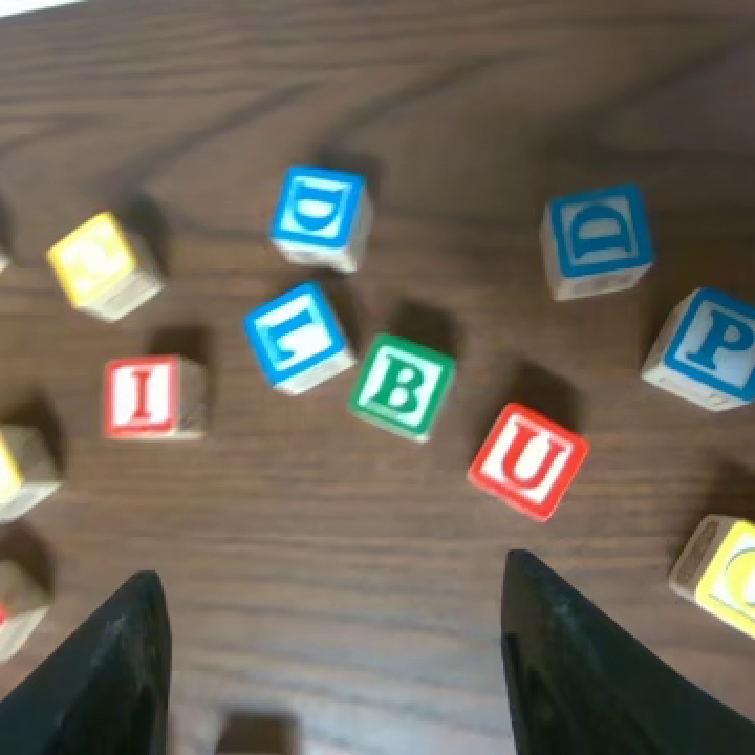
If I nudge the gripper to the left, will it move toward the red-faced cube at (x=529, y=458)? no
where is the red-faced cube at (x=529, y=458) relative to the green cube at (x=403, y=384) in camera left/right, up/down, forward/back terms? 4.0 centimetres to the right, 2.4 centimetres down, 1.4 centimetres back
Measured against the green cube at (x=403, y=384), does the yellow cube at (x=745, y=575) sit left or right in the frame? right
